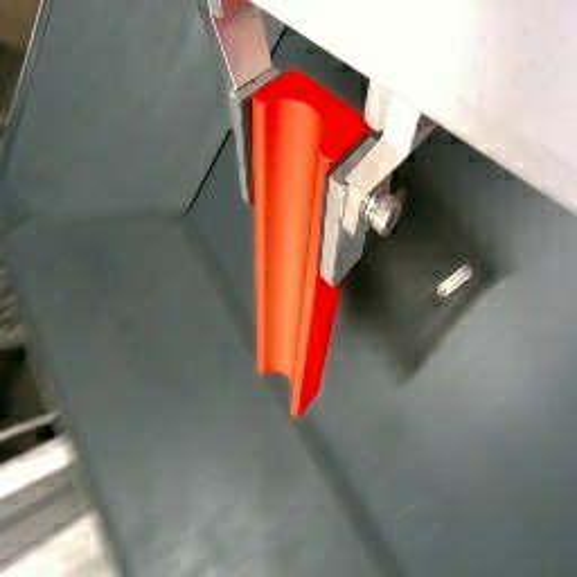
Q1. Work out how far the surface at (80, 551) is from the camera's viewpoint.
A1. 39.1cm

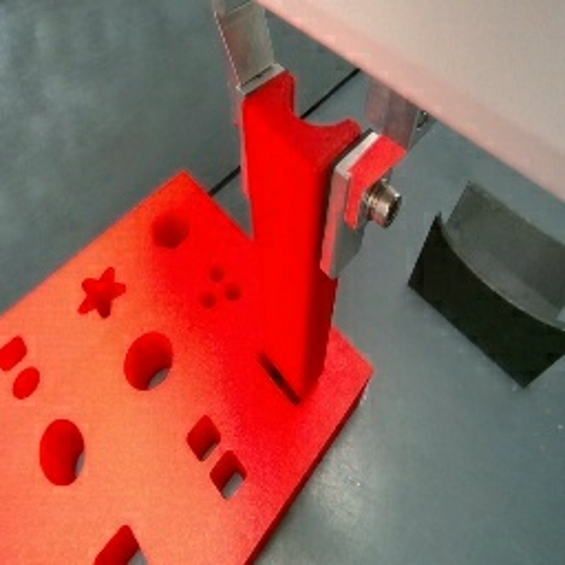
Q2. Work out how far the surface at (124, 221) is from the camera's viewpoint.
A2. 31.2cm

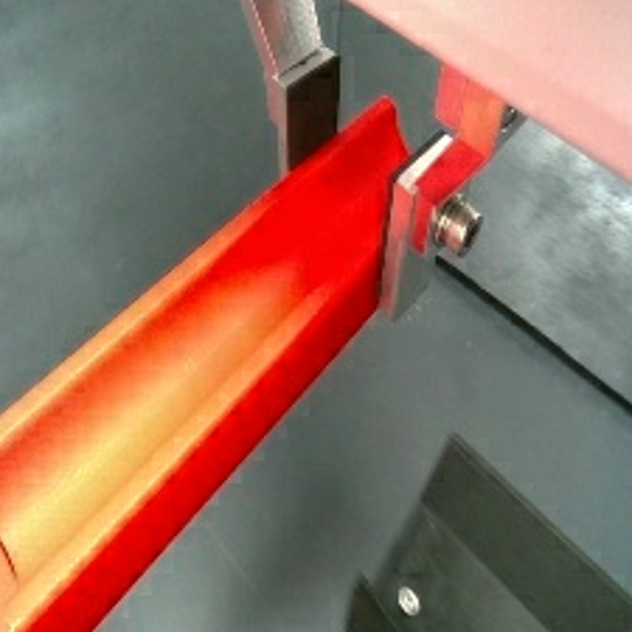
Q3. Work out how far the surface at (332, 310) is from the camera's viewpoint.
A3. 12.0cm

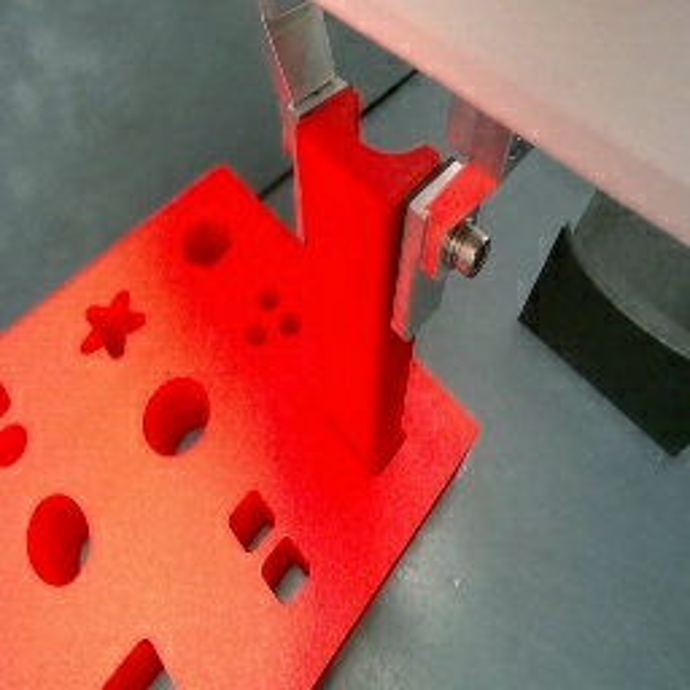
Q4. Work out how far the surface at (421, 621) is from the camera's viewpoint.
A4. 23.5cm

